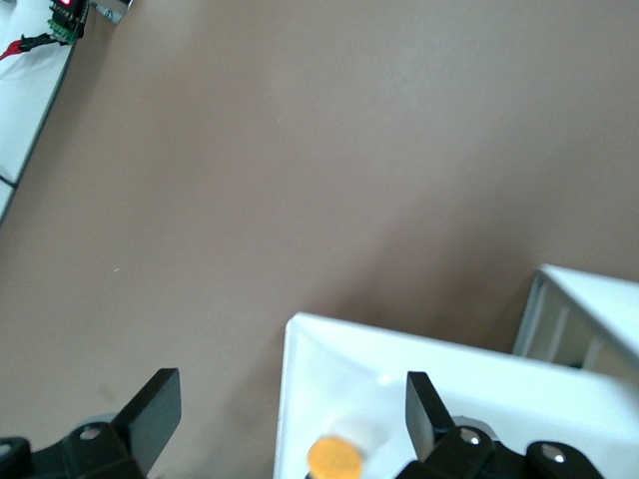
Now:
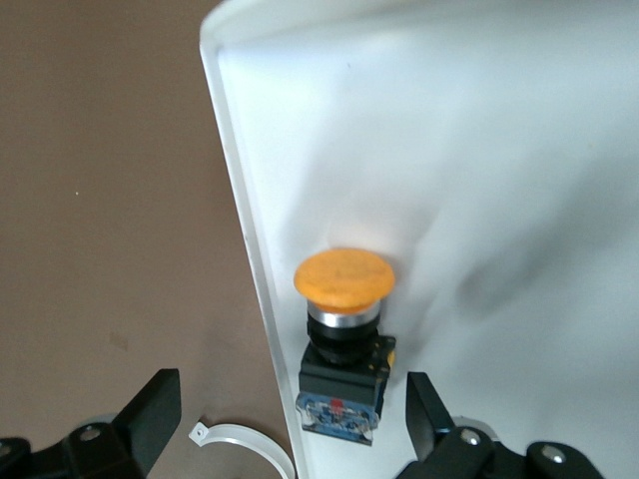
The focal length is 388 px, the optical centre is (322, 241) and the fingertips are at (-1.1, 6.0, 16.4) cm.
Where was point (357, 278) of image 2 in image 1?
[343, 470]
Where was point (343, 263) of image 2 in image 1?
[337, 454]
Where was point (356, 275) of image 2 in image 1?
[343, 467]
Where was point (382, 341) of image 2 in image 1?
out of view
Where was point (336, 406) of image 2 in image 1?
out of view
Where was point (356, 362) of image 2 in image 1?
out of view
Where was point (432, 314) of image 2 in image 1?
out of view
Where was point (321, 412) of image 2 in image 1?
out of view
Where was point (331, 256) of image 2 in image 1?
[331, 446]
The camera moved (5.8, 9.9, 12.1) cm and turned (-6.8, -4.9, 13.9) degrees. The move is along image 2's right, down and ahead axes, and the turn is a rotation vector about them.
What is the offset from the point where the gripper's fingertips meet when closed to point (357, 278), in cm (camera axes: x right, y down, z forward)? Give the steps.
Same point in image 1: (343, 470)
Lens distortion: small
Corrected for the turn = (343, 470) rotated by (6.8, 4.9, -13.9) degrees = (421, 400)
Parallax in y = 400 - 278 = 122 px
Pixels from centre = 400 - 241 = 159 px
Depth = (focal length * move down - pixels from centre * move ahead) / parallax = (388 * 9.9 - 159 * 12.1) / 122 = (3841.2 - 1923.9) / 122 = 1917.3 / 122 = 15.7 cm
Right of the camera = (x - centre x) * depth / focal length = (357 - 322) * 15.7 / 388 = 1.4 cm
Down from the camera = (y - centre y) * depth / focal length = (278 - 241) * 15.7 / 388 = 1.5 cm
From the fingertips = (right, down, depth) - fingertips = (1.4, 1.5, 15.7) - (-1.1, 6.0, 16.4) = (2.5, -4.5, -0.7) cm
Between the fingers? no
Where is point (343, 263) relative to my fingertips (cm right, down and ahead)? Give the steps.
Same point in image 1: (337, 454)
Lens distortion: small
Corrected for the turn = (337, 454) rotated by (6.8, 4.9, -13.9) degrees = (412, 387)
Parallax in y = 387 - 263 = 124 px
Pixels from centre = 387 - 241 = 146 px
Depth = (focal length * move down - pixels from centre * move ahead) / parallax = (388 * 9.9 - 146 * 12.1) / 124 = (3841.2 - 1766.6) / 124 = 2074.6 / 124 = 16.7 cm
Right of the camera = (x - centre x) * depth / focal length = (343 - 322) * 16.7 / 388 = 0.9 cm
Down from the camera = (y - centre y) * depth / focal length = (263 - 241) * 16.7 / 388 = 0.9 cm
From the fingertips = (right, down, depth) - fingertips = (0.9, 0.9, 16.7) - (-1.1, 6.0, 16.4) = (2.0, -5.1, 0.3) cm
Between the fingers? no
